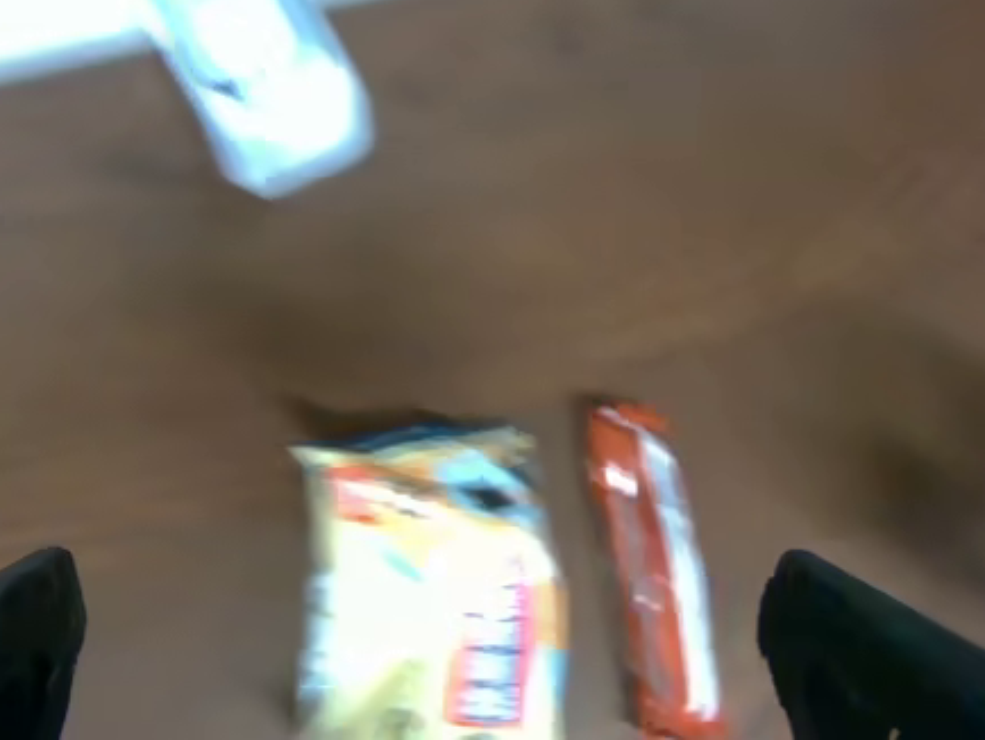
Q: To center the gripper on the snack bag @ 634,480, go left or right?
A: right
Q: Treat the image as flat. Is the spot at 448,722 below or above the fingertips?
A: below
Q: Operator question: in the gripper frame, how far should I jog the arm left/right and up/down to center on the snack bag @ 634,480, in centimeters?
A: 12.0 to the right, then 18.0 down
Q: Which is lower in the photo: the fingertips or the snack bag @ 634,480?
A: the fingertips
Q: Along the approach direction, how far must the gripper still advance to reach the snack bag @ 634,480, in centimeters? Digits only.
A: 25.9
